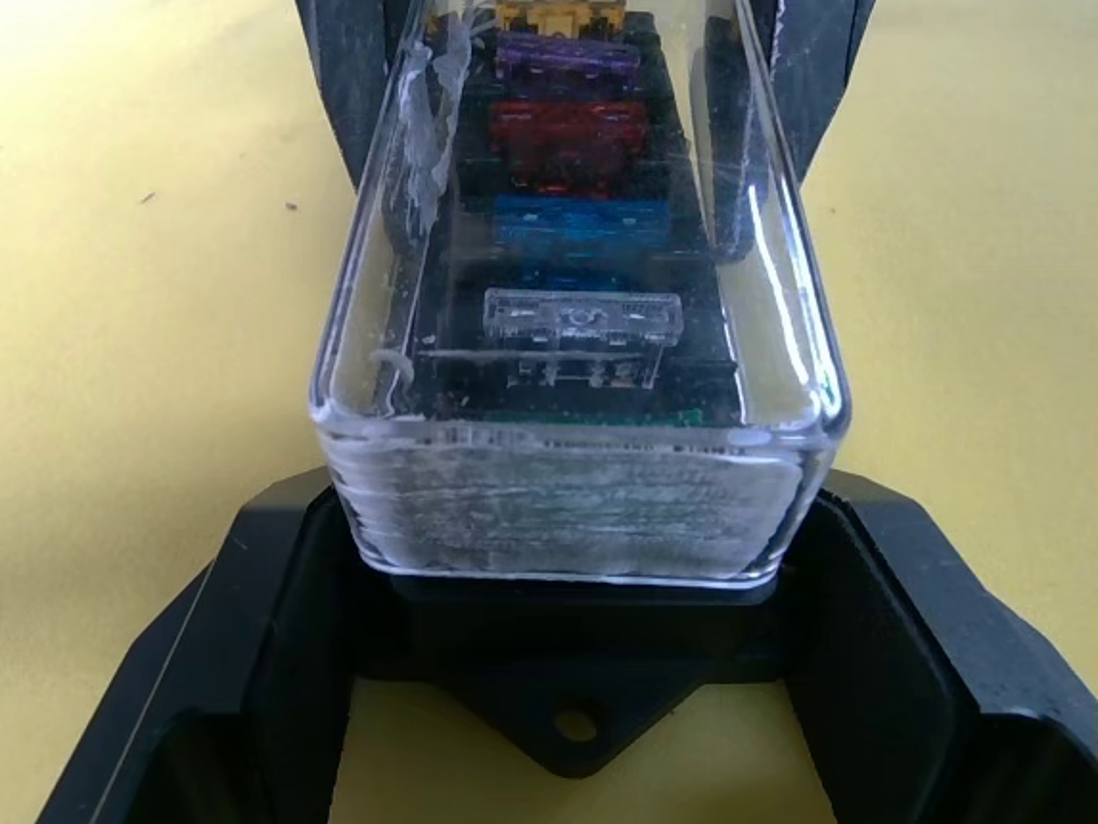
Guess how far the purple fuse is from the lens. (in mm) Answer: It's roughly 89 mm from the lens.
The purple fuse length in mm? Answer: Probably 16 mm.
